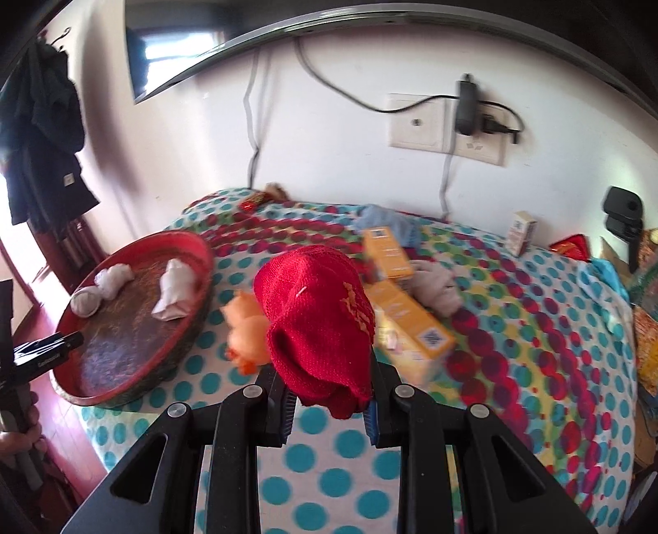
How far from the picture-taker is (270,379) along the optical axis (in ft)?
0.280

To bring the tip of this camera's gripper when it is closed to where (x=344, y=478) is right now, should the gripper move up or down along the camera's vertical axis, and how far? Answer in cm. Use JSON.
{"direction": "down", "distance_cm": 11.1}

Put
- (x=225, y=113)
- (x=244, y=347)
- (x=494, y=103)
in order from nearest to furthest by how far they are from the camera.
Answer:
(x=244, y=347), (x=494, y=103), (x=225, y=113)

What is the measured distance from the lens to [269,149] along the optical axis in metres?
0.424

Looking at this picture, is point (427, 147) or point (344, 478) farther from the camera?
point (427, 147)

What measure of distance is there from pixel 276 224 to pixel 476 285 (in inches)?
12.65

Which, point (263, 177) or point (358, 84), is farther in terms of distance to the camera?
point (263, 177)

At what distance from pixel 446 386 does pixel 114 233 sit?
1720 millimetres

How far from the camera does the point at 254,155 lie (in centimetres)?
44.5

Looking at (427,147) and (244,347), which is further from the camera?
(427,147)

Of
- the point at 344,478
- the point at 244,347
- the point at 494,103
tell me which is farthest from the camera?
the point at 494,103

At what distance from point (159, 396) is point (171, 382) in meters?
0.021

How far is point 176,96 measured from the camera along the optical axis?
15.49 inches

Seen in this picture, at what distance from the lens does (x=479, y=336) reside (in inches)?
8.73

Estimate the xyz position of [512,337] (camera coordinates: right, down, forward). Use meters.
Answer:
(0.196, 0.063, 0.212)

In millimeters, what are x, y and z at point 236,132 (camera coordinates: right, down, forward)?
(-185, -294, 422)

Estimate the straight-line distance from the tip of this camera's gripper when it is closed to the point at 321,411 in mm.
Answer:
94

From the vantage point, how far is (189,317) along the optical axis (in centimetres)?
22.4

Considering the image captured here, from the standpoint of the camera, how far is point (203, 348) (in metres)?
0.242

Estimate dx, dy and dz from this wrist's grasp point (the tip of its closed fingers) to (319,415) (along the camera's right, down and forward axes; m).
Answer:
(-0.009, 0.075, 0.056)

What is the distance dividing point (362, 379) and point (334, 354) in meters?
0.011

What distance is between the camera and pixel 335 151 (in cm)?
38.2

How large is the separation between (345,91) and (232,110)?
233 mm

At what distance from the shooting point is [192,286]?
271mm

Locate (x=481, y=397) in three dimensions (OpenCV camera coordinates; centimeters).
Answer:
(13.4, 10.4, 17.5)

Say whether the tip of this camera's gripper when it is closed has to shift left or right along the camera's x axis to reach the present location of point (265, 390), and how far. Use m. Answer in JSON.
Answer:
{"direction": "left", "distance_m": 0.023}

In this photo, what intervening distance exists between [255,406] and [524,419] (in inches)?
8.95
